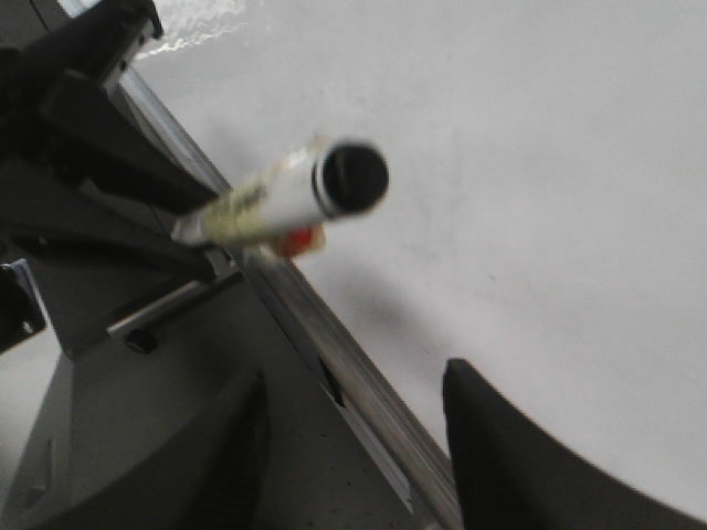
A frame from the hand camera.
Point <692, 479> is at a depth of 17 centimeters.
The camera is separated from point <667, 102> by 19 centimeters.
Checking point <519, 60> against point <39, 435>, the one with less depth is point <519, 60>.
